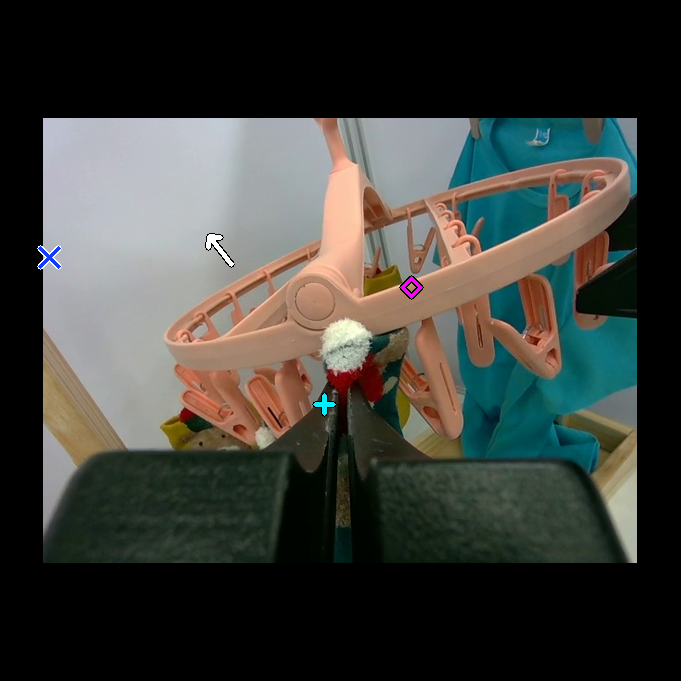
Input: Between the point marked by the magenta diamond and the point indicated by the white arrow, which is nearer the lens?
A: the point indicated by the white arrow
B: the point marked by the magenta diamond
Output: B
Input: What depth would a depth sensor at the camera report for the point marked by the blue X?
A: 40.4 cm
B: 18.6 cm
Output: A
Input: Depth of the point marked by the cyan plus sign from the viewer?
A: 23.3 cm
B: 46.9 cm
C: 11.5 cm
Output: C
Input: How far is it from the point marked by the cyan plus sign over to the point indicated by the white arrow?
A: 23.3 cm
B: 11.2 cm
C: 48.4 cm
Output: C
